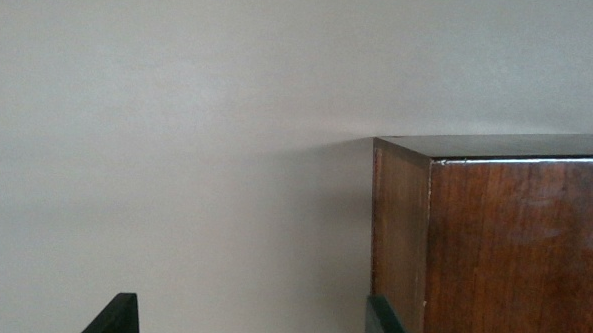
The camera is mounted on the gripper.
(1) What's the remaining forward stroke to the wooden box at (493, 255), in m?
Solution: 0.126 m
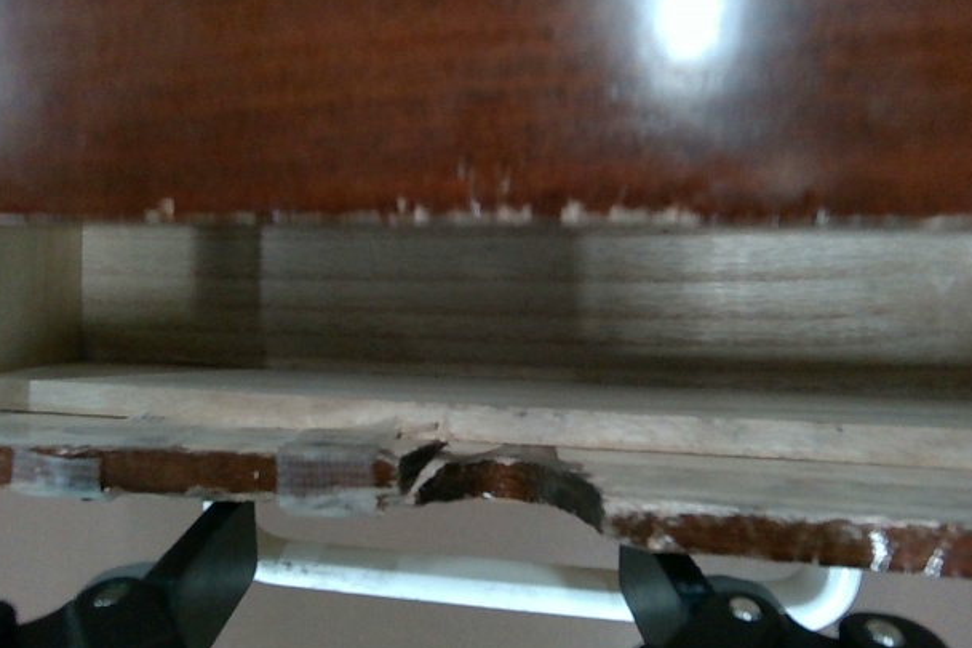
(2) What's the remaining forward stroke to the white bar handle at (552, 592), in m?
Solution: 0.008 m
